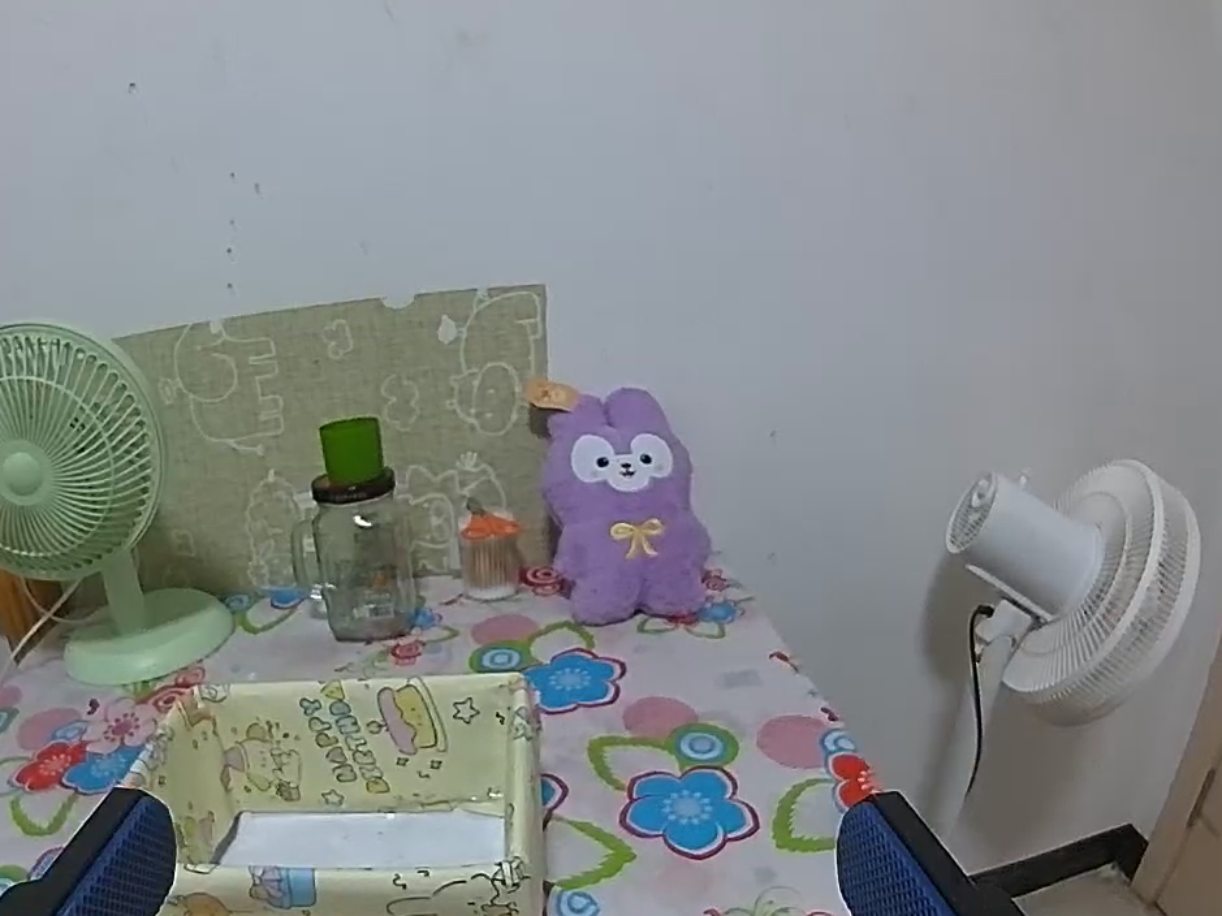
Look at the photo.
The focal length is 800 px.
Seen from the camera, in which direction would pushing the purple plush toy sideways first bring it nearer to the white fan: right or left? right
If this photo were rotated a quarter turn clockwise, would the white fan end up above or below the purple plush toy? below
